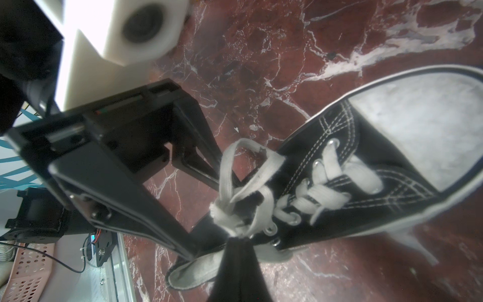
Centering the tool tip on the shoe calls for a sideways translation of 82 millimeters right.
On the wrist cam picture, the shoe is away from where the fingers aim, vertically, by 38 millimeters up.
